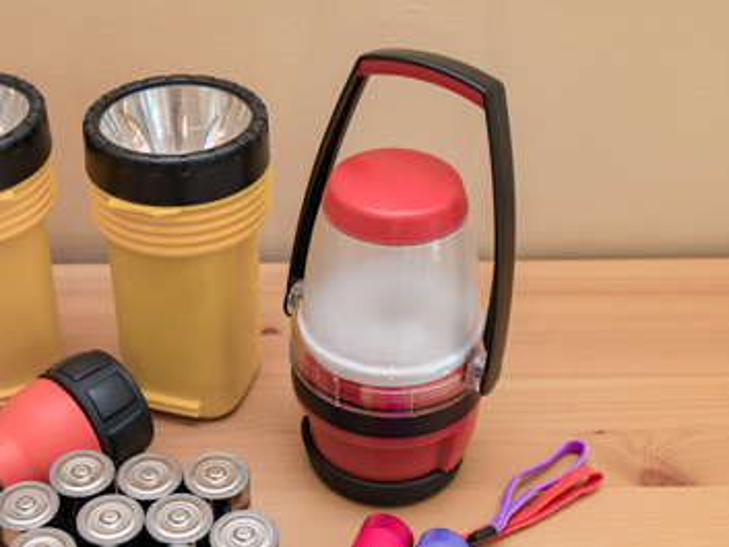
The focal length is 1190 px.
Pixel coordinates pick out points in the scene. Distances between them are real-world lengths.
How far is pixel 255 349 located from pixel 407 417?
0.52 ft

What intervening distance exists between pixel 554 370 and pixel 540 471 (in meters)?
0.10

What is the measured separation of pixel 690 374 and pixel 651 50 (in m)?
0.23

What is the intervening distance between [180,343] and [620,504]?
0.28 meters

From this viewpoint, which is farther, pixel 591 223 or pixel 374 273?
pixel 591 223

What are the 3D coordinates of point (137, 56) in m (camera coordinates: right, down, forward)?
(-0.16, -0.15, 0.81)

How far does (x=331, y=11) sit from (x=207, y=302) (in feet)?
0.75

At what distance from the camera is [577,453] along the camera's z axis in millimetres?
737

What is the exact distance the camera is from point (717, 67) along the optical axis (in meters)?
0.85

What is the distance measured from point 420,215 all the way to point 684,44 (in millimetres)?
327

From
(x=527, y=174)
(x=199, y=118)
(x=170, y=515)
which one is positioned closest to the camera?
(x=170, y=515)

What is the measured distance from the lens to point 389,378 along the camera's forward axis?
0.65 meters

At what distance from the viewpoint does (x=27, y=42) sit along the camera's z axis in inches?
31.6

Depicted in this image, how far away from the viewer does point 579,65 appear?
0.84 meters

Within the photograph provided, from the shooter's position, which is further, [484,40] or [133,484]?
[484,40]

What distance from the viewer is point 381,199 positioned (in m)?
0.62

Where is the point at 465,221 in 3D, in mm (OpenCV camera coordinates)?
(55, -28, 649)

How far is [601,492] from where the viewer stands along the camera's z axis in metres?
0.71

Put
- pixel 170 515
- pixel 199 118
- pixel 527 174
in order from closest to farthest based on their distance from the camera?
pixel 170 515
pixel 199 118
pixel 527 174

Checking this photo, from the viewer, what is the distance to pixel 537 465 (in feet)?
2.36

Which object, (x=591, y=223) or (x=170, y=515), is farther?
(x=591, y=223)

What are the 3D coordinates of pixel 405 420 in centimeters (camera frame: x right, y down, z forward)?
(2, 8, 66)

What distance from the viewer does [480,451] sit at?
2.43ft
